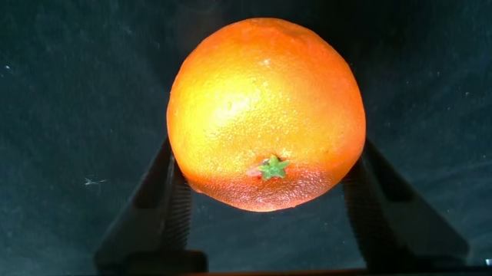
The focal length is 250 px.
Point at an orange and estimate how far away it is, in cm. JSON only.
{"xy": [267, 116], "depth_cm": 7.2}
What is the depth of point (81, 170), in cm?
14.4
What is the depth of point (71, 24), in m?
0.095
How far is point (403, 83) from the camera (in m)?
0.118
